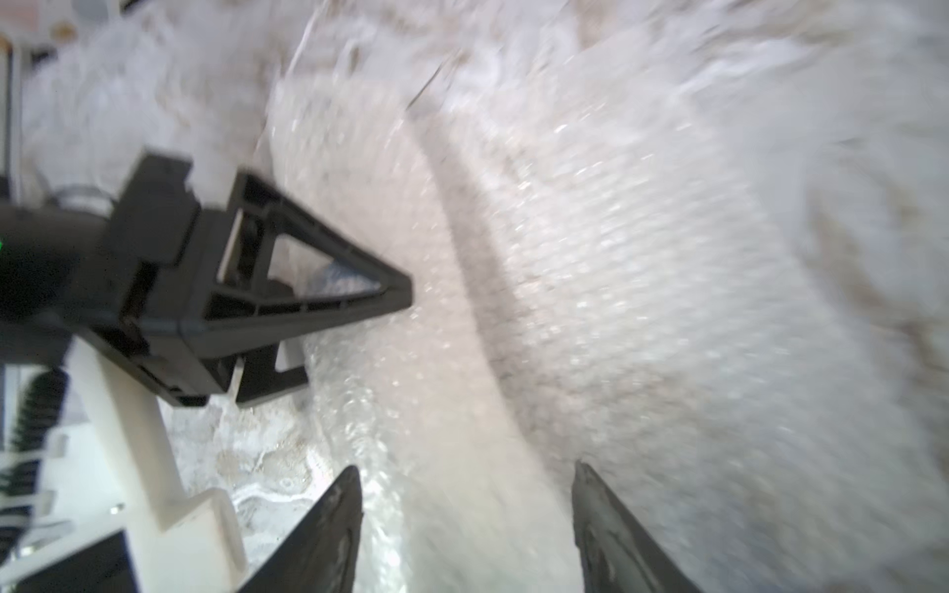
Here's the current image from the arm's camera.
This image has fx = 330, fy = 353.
Compared with the fingertips, the bubble wrap at (x=677, y=365) sits off to the side by 110 mm to the right.
The range from the camera to the bubble wrap at (x=677, y=365) is 176 mm.
